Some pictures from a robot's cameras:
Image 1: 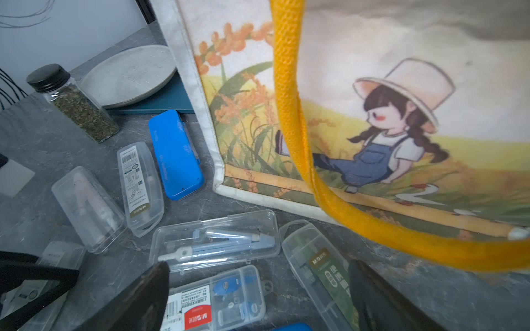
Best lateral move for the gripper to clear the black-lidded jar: right.
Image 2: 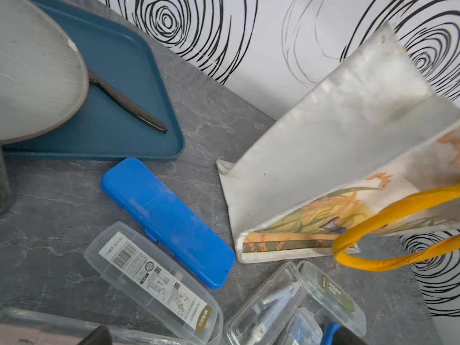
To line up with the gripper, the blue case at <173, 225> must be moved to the right in this image.
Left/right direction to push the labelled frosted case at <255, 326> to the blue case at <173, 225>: left.
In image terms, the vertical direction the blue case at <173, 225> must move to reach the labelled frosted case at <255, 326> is down.
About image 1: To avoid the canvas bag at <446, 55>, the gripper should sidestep left.
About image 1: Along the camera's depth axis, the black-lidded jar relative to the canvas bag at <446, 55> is farther.
